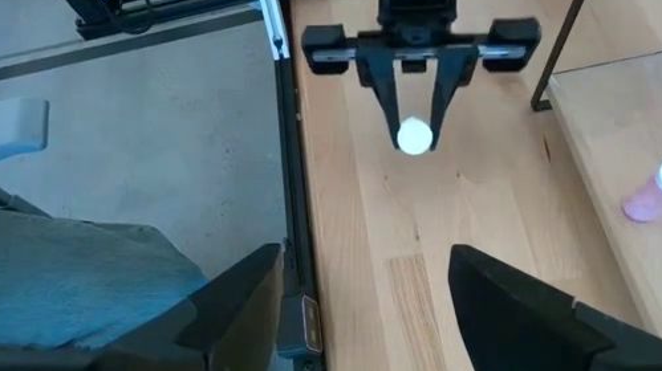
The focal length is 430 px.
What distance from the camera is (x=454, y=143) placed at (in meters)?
0.440

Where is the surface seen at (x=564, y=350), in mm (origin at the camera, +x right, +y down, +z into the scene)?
(36, 26, 67)

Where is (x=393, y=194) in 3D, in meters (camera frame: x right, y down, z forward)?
(0.061, 0.009, 0.427)

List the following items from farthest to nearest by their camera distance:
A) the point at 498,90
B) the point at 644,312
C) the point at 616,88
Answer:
the point at 498,90 → the point at 616,88 → the point at 644,312

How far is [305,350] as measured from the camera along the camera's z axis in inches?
12.88

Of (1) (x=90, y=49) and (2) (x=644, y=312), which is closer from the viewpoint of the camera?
(2) (x=644, y=312)

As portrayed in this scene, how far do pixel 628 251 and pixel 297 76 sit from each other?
14.47 inches

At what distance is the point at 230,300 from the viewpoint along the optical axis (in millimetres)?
77

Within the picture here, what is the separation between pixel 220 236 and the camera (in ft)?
4.346

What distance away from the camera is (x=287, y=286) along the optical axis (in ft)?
1.186

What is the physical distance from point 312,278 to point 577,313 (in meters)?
0.341

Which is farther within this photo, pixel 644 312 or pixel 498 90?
pixel 498 90

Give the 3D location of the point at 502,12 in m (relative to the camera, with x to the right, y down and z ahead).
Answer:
(0.194, -0.196, 0.501)

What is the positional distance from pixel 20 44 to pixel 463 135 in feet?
6.983

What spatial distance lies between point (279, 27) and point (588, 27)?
0.337 m

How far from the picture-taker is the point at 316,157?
1.512 feet

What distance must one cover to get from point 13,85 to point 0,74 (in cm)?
11.4

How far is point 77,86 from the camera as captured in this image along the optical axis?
1710 mm

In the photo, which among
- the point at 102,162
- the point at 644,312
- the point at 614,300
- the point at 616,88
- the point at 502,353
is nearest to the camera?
the point at 502,353

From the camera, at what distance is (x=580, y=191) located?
1.305 ft

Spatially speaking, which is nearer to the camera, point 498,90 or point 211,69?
point 498,90

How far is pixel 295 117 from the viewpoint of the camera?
0.484m

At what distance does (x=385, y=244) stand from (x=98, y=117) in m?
1.556
